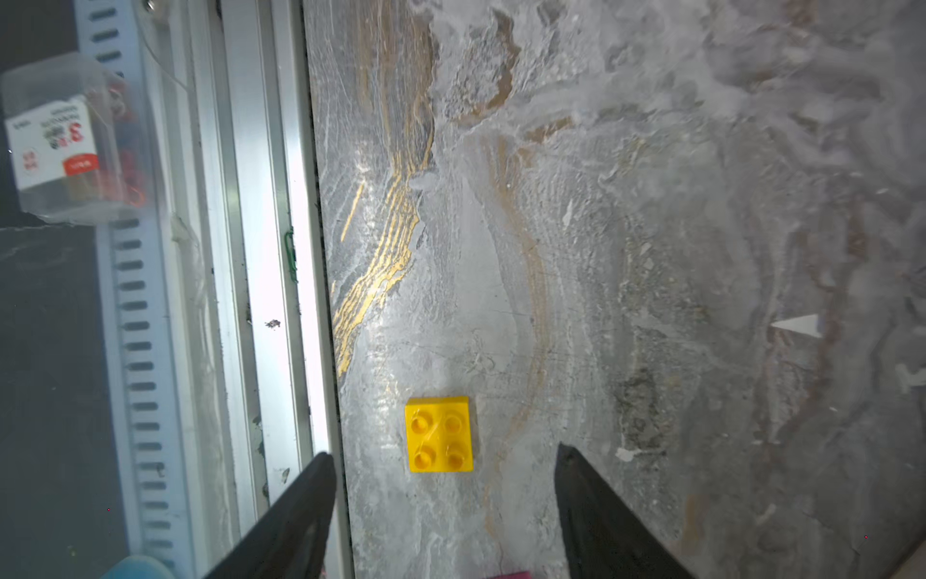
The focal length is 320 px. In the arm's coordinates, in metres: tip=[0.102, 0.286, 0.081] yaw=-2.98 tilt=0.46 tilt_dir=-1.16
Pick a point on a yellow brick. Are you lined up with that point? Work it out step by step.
Yellow brick: at (435, 417)
Where the gripper would land: (455, 387)
Error right in the image ≈ -0.009 m
Error up in the image ≈ -0.011 m
Image right, in the arm's axes = (cos(yaw), sin(yaw)) = (cos(-2.98), sin(-2.98)) = (-0.987, -0.161)
Image up, in the arm's axes = (-sin(yaw), cos(yaw)) = (0.161, -0.987)
Move = error right · image right + error up · image up = -0.009 · (-0.987, -0.161) + (-0.011) · (0.161, -0.987) = (0.007, 0.012) m
Goal = tip + move = (0.102, 0.286) + (0.007, 0.012) = (0.109, 0.298) m
Distance to move = √(0.007² + 0.012²) = 0.014 m
Lined up (within 0.02 m)? 0.014 < 0.02, so yes
